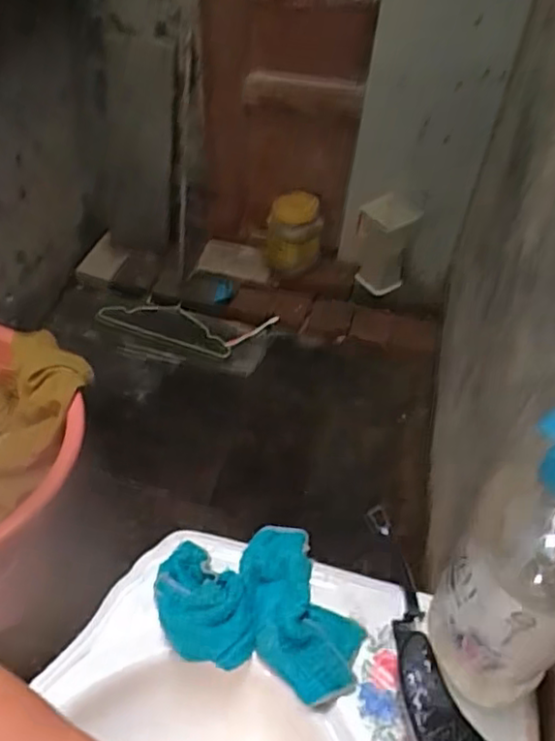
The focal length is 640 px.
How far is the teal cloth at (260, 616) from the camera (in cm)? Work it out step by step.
Opposite edges: (160, 628), (363, 628)
Real span ≈ 16.7 cm
Apparent span = 363 - 160 = 203 px
Depth = focal length × real span / apparent span = 640 × 16.7 / 203 = 52.7 cm
